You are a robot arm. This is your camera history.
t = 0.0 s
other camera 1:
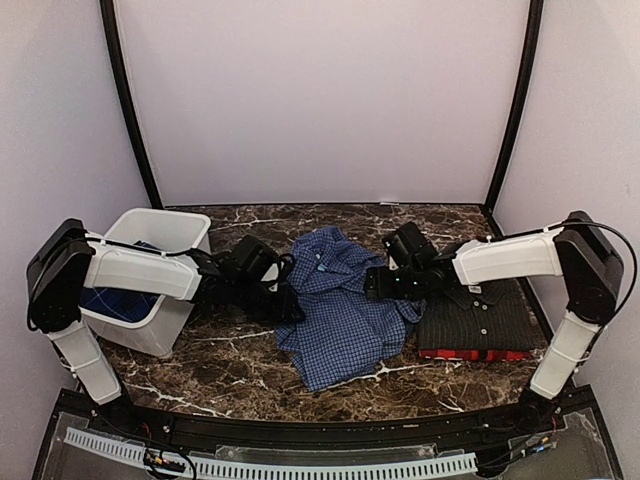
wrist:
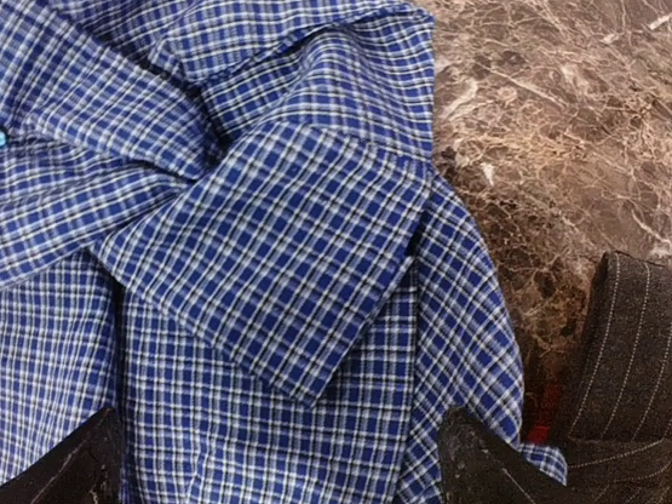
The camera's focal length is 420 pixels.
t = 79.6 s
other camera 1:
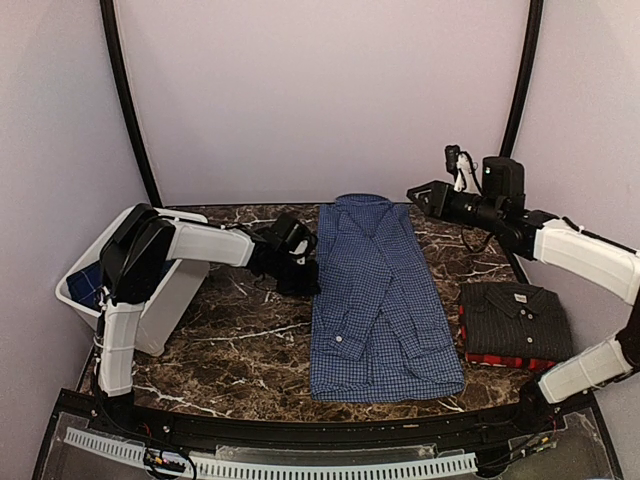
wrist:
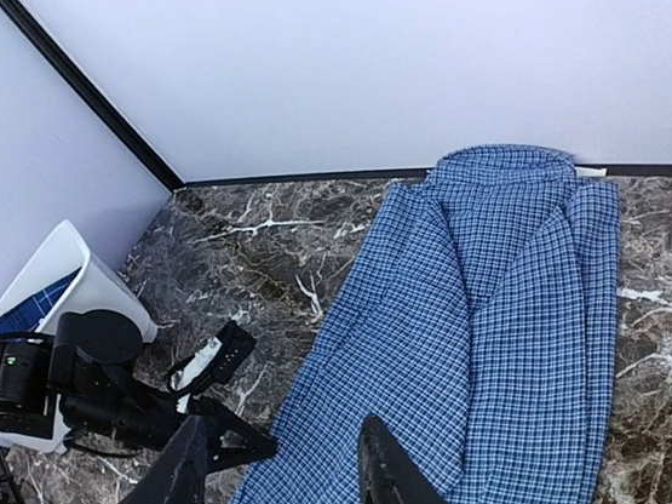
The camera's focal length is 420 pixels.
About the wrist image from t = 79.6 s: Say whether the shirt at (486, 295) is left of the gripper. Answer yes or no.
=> no
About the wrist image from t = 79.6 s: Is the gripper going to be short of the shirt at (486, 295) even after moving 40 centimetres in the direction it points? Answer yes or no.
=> no
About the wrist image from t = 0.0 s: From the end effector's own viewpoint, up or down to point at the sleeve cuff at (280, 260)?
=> up
